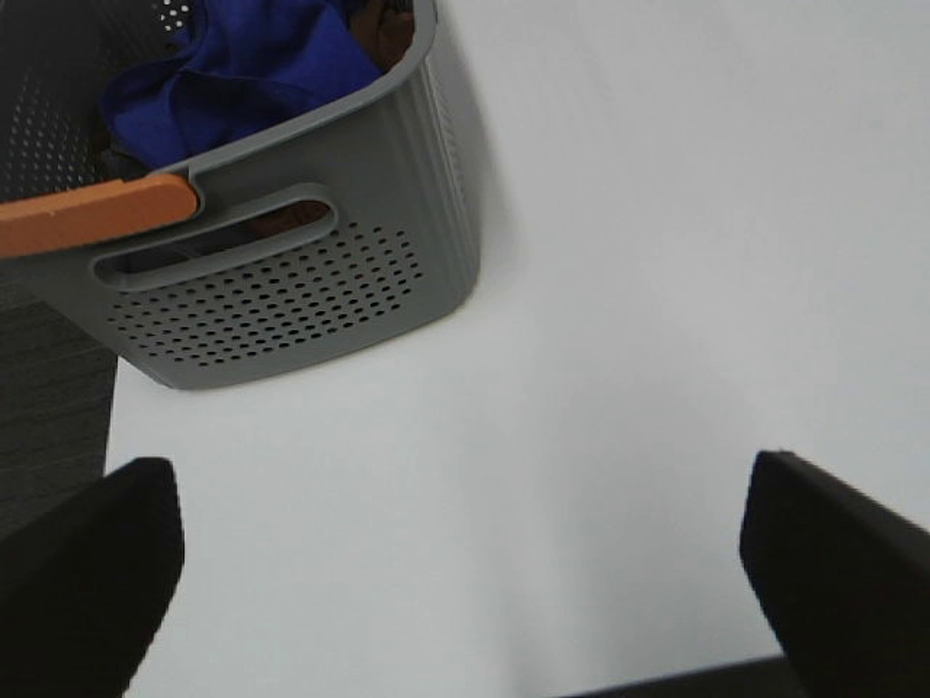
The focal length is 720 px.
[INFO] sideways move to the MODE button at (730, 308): can't see any MODE button
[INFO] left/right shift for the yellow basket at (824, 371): not visible
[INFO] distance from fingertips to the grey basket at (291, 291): 29.2 cm
